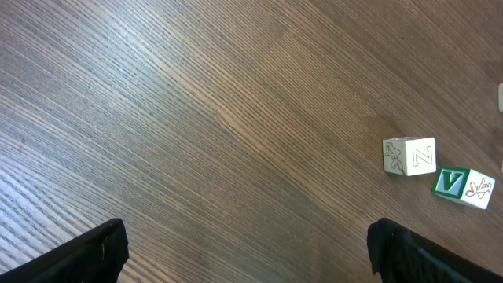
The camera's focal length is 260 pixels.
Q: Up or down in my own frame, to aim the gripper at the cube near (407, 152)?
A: Shift down.
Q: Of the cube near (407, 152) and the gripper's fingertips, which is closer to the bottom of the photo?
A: The gripper's fingertips are closer to the bottom edge than the cube near (407, 152).
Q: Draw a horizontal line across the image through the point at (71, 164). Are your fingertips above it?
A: Nope.
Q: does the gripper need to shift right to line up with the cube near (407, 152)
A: Yep.
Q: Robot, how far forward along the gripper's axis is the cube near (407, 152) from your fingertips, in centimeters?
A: Estimated 11.6 centimeters.
